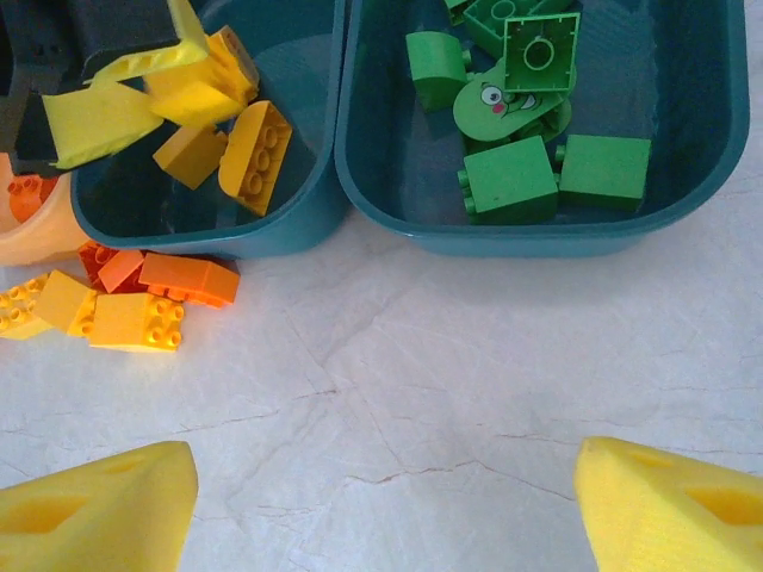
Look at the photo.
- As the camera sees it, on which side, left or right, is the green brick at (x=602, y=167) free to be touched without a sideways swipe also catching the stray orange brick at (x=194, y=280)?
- Right
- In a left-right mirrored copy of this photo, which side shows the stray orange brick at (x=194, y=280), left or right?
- Right
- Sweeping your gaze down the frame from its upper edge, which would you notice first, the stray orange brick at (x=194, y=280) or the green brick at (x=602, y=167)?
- The green brick
